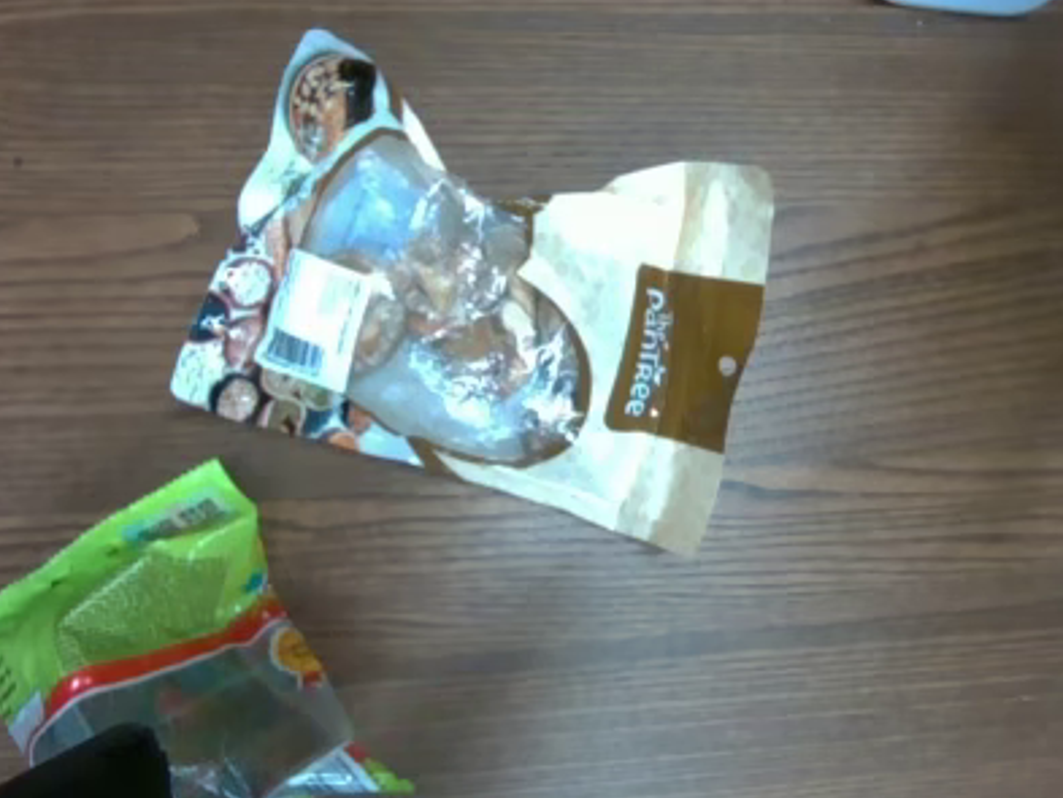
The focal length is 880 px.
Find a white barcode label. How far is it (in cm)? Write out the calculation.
Pixel: (304, 353)
Edges: (299, 376), (335, 266)
Span in pixels = √((335 - 299)² + (376 - 266)²) = 116 px
True span ≈ 4.6 cm
Distance = focal length × true span / span in pixels = 880 × 4.6 / 116 = 34.9 cm
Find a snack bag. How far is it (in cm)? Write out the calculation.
Pixel: (490, 342)
Edges: (238, 213), (741, 372)
Span in pixels = √((741 - 238)² + (372 - 213)²) = 528 px
True span ≈ 21.5 cm
Distance = focal length × true span / span in pixels = 880 × 21.5 / 528 = 35.8 cm
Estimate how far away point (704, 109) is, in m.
0.403
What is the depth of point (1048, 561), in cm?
41.8
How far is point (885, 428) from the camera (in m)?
0.409
